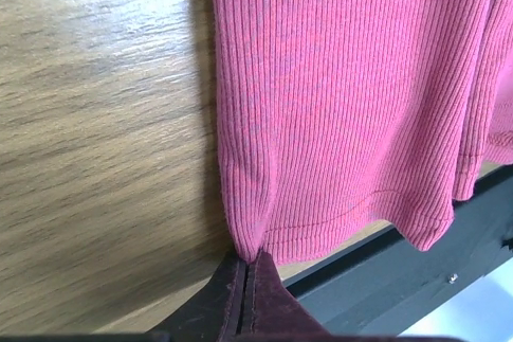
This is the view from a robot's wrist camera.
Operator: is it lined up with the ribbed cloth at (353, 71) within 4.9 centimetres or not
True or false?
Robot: False.
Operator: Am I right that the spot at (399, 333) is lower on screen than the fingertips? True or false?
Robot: True.
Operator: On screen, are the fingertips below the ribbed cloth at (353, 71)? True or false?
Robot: True.
